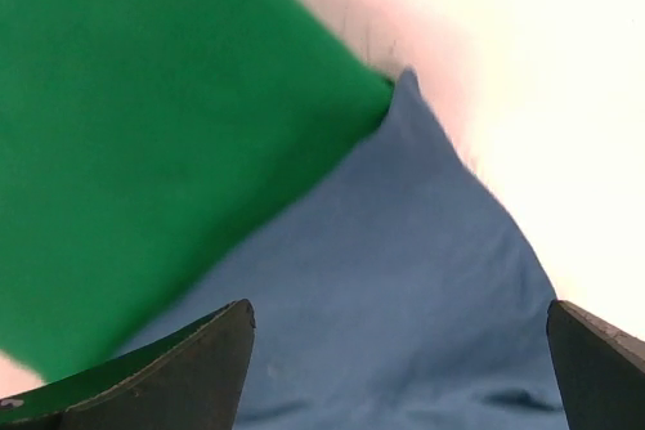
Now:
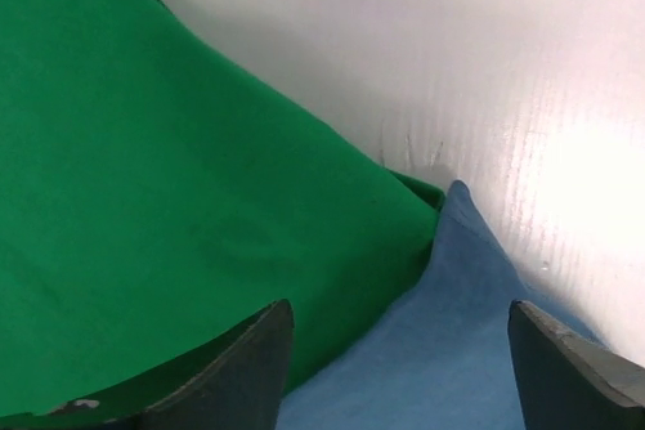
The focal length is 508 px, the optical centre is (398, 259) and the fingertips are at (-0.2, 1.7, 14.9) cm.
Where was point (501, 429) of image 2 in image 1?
[428, 309]
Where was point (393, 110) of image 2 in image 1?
[358, 0]
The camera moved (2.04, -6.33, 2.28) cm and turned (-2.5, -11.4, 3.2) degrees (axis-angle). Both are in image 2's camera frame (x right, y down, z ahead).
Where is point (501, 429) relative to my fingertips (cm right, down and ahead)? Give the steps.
Match in image 1: (428, 309)
Lens distortion: small
Corrected for the turn = (428, 309) rotated by (2.5, 11.4, -3.2) degrees = (534, 283)
Parallax in y = 283 - 429 = -146 px
Pixels from centre = 283 - 259 = 24 px
Depth = (focal length * move down - pixels from centre * move ahead) / parallax = (508 * (-6.33) - 24 * 2.28) / (-146) = (-3215.64 - 54.72) / (-146) = -3270.36 / (-146) = 22.4 cm
Right of the camera = (x - centre x) * depth / focal length = (501 - 398) * 22.4 / 508 = 4.5 cm
Down from the camera = (y - centre y) * depth / focal length = (429 - 259) * 22.4 / 508 = 7.5 cm
Offset = (right, down, depth) - fingertips = (4.5, 7.5, 22.4) - (-0.2, 1.7, 14.9) = (4.7, 5.8, 7.5) cm
If I closed now, would that point be between the fingertips? no
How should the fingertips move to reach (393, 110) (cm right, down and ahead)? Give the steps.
Match in image 1: (358, 0)
Lens distortion: small
Corrected for the turn = (358, 0) rotated by (2.5, 11.4, -3.2) degrees = (444, -29)
Parallax in y = -29 - 110 = -139 px
Pixels from centre = -29 - 259 = -288 px
Depth = (focal length * move down - pixels from centre * move ahead) / parallax = (508 * (-6.33) - (-288) * 2.28) / (-139) = (-3215.64 - (-656.64)) / (-139) = -2559 / (-139) = 18.4 cm
Right of the camera = (x - centre x) * depth / focal length = (393 - 398) * 18.4 / 508 = -0.2 cm
Down from the camera = (y - centre y) * depth / focal length = (110 - 259) * 18.4 / 508 = -5.4 cm
Offset = (right, down, depth) - fingertips = (-0.2, -5.4, 18.4) - (-0.2, 1.7, 14.9) = (0.0, -7.1, 3.5) cm
If I closed now, would that point be between the fingertips? no
